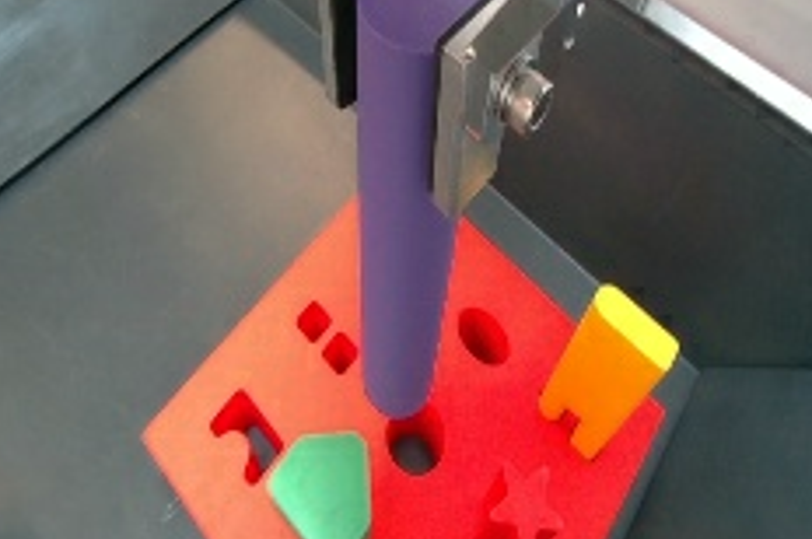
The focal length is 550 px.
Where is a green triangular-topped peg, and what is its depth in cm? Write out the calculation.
Position in the image: (323, 488)
Opposite edges: (285, 516), (369, 516)
Apparent span = 369 - 285 = 84 px
Physical span ~ 3.3 cm
Depth = focal length * physical span / apparent span = 550 * 3.3 / 84 = 21.6 cm
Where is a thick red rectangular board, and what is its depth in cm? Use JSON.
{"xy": [488, 414], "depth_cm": 33.8}
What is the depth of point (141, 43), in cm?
51.6
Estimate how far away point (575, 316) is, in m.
0.42
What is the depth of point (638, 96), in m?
0.36
